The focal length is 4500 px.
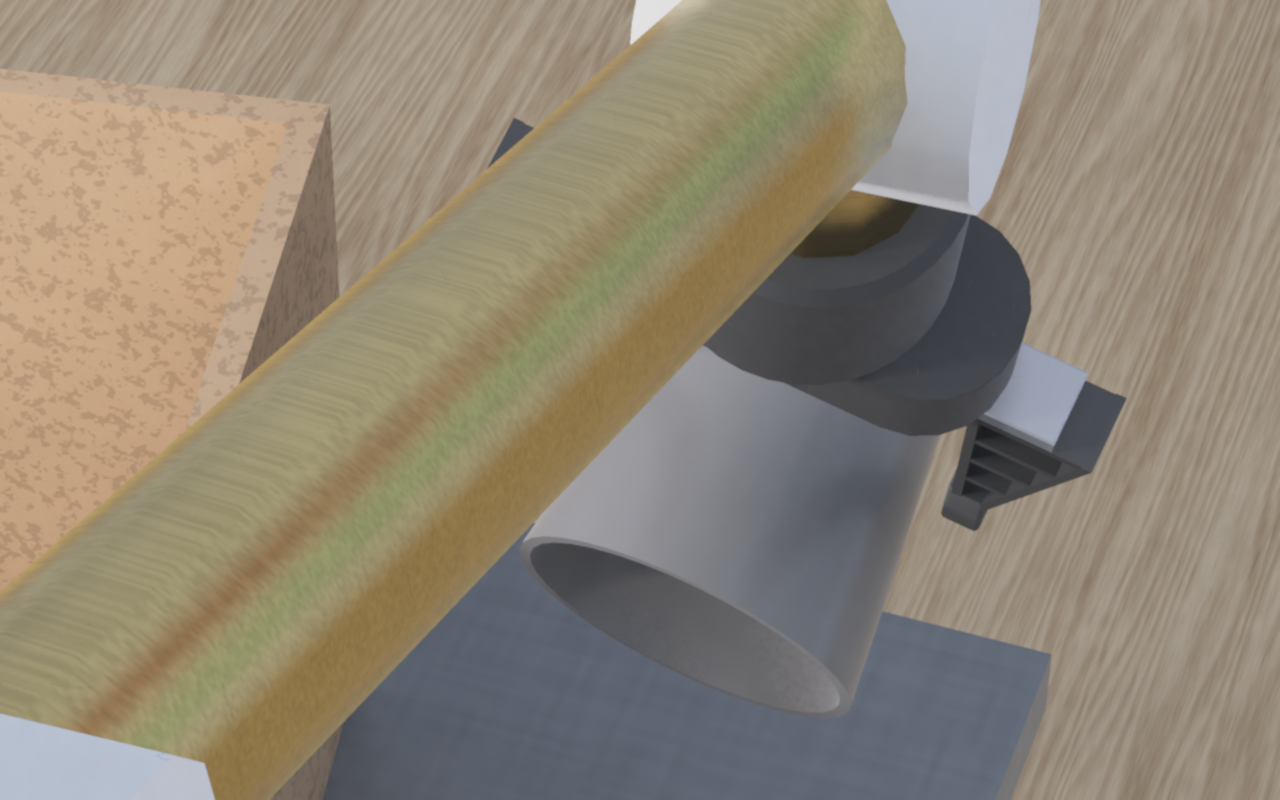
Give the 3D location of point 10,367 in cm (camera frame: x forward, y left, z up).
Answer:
(127.1, 17.8, 0.9)

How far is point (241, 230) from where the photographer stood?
1.22 m

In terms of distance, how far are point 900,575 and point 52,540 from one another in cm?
134.5

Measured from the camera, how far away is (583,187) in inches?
29.19

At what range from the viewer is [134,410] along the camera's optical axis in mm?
1275

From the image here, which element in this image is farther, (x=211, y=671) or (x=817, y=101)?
(x=817, y=101)

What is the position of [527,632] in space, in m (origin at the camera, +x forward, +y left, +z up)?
(1.363, 0.034, -0.070)

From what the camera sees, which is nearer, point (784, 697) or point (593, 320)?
point (593, 320)

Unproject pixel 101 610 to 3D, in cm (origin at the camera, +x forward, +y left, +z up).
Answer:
(60.8, 7.3, -2.8)

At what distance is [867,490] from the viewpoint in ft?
3.62

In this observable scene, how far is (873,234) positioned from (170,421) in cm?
39.4

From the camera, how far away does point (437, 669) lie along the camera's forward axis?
135.1cm

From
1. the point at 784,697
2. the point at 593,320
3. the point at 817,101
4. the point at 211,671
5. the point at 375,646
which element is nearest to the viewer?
the point at 211,671

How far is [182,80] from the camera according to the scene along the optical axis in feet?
9.65

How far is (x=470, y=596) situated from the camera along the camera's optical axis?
1.37m

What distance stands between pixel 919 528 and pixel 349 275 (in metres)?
0.41

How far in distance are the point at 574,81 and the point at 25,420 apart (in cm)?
168.0

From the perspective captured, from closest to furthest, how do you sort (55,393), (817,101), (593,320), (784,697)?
1. (593,320)
2. (817,101)
3. (784,697)
4. (55,393)

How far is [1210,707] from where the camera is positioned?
254.8cm

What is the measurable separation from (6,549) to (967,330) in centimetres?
42.5

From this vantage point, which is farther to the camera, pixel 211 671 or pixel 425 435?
pixel 425 435

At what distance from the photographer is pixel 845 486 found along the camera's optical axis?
1.10m

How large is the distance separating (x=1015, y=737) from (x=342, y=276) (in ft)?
4.96
